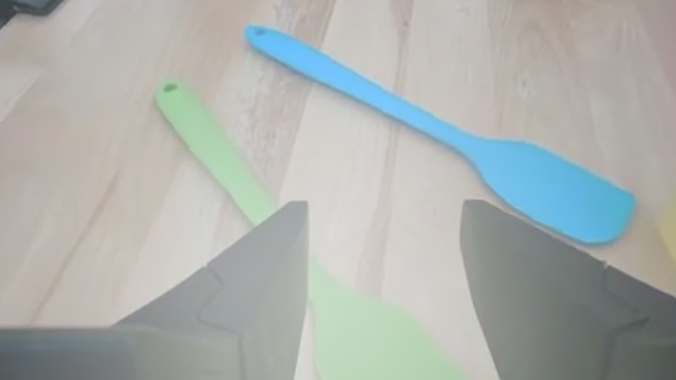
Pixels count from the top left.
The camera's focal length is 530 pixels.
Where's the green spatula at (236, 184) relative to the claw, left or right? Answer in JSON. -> {"value": "left"}
